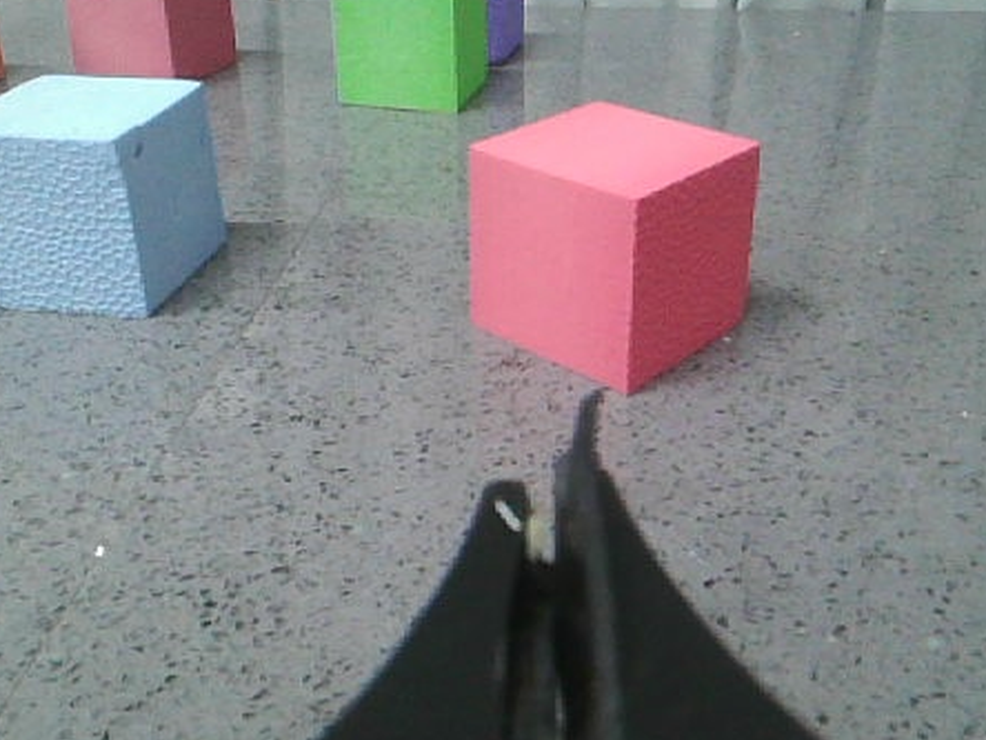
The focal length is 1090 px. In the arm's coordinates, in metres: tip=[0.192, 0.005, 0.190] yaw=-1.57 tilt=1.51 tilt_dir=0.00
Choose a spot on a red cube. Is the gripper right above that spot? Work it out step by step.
Red cube: pixel (611, 243)
Where the gripper would land: below the image
Offset right in the image ≈ 0.016 m
Offset up in the image ≈ 0.172 m
Image right, in the arm's axes = (cos(yaw), sin(yaw)) = (cos(-1.57), sin(-1.57)) = (0.001, -1.000)
Image up, in the arm's axes = (-sin(yaw), cos(yaw)) = (1.000, 0.001)
Move = offset right × image right + offset up × image up = 0.016 × (0.001, -1.000) + 0.172 × (1.000, 0.001) = (0.172, -0.016) m
Goal = tip + move = (0.192, 0.005) + (0.172, -0.016) = (0.364, -0.011) m
Distance to move = √(0.172² + (-0.016)²) = 0.173 m
Lined up (within 0.02 m)? 0.173 ≥ 0.02, so no
